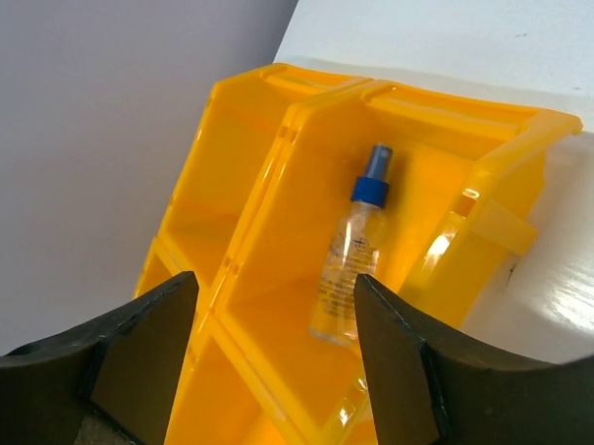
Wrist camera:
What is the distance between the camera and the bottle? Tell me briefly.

Estimated at 23.5 centimetres.

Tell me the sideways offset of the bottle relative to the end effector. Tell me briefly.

4.5 centimetres right, roughly.

